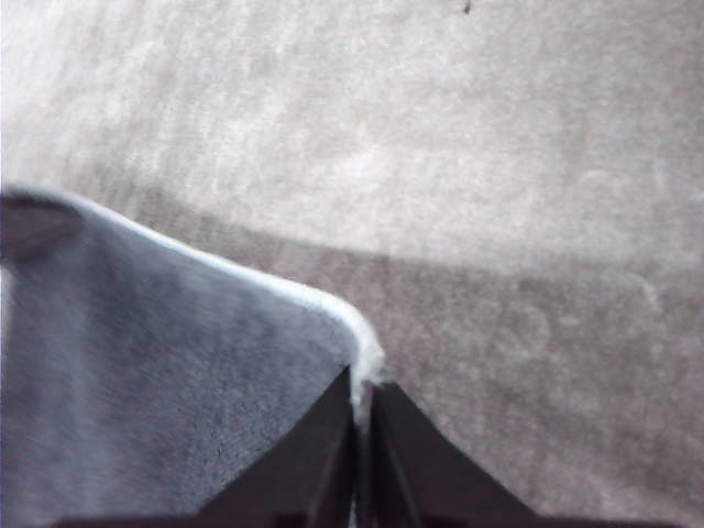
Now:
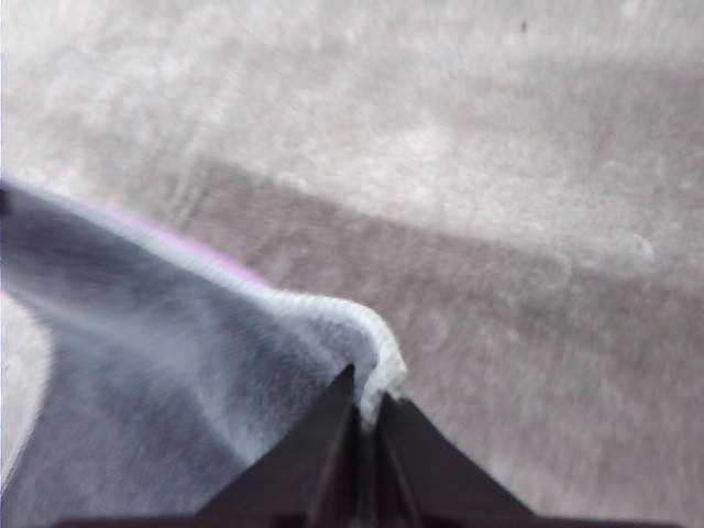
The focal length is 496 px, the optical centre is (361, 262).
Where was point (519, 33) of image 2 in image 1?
[462, 14]
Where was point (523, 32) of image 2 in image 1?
[466, 11]
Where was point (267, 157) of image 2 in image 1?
[203, 204]
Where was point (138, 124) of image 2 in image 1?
[87, 179]
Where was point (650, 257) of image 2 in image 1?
[656, 307]
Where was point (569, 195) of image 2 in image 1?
[538, 223]
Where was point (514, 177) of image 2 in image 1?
[468, 204]
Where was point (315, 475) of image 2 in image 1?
on the gripper
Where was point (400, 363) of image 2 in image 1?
moved
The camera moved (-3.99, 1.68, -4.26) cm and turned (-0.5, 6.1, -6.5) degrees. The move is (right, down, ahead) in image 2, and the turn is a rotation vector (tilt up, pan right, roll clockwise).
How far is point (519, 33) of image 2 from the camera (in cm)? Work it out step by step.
Match in image 1: (462, 14)
Lens distortion: small
Without the rotation = (462, 14) rotated by (0.5, -6.1, 6.5) degrees = (435, 23)
Disparity in x = 435 - 519 = -84 px
Pixels from centre = 435 - 361 = 74 px
Depth = (focal length * move right - pixels from centre * move ahead) / disparity = (496 * (-3.99) - 74 * (-4.26)) / (-84) = (-1979.04 - (-315.24)) / (-84) = -1663.8 / (-84) = 19.8 cm
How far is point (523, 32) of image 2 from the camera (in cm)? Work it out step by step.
Match in image 1: (466, 11)
Lens distortion: small
Without the rotation = (466, 11) rotated by (0.5, -6.1, 6.5) degrees = (440, 21)
Disparity in x = 440 - 523 = -83 px
Pixels from centre = 440 - 361 = 79 px
Depth = (focal length * move right - pixels from centre * move ahead) / disparity = (496 * (-3.99) - 79 * (-4.26)) / (-83) = (-1979.04 - (-336.54)) / (-83) = -1642.5 / (-83) = 19.8 cm
